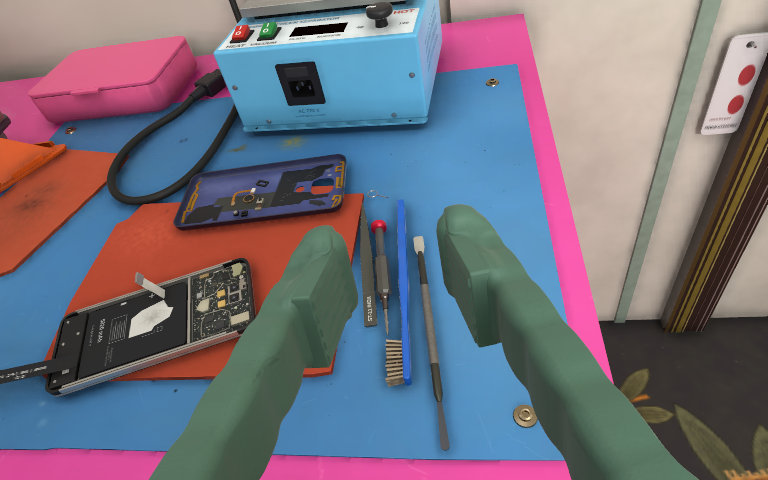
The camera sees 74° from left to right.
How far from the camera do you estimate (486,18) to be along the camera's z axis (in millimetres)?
693

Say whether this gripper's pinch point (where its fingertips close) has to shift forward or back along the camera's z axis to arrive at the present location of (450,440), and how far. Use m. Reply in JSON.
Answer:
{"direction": "forward", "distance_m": 0.132}

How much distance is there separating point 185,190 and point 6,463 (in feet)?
0.921

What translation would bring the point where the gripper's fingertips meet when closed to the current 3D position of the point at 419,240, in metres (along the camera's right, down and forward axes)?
(0.025, -0.006, 0.246)

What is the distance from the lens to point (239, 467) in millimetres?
106

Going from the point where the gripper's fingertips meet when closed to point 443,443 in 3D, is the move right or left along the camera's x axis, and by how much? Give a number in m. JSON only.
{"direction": "right", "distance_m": 0.032}

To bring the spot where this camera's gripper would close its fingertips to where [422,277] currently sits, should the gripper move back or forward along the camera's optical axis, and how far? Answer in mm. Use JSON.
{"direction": "forward", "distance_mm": 215}

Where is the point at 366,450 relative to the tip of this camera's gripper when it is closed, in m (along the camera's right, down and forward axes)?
(-0.015, 0.123, 0.137)

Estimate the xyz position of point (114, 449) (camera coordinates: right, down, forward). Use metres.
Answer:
(-0.182, 0.142, 0.343)

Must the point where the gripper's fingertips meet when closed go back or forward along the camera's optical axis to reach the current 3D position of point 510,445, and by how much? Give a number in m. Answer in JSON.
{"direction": "forward", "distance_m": 0.124}

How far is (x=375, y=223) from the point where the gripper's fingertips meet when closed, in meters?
0.256

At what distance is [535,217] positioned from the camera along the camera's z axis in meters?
0.423

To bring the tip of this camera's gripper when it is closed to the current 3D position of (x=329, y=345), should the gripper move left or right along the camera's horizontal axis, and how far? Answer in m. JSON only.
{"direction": "left", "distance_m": 0.020}

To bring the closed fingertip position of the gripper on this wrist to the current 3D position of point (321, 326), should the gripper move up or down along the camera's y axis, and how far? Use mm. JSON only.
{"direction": "down", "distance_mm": 18}

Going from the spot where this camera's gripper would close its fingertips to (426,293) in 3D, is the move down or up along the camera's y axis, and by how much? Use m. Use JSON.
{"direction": "down", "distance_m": 0.033}

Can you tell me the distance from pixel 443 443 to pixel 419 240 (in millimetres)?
169

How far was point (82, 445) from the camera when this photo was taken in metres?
0.349

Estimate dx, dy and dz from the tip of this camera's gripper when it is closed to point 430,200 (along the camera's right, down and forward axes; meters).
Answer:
(0.038, -0.042, 0.282)

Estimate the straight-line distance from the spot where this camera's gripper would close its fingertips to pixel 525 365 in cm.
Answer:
6.9
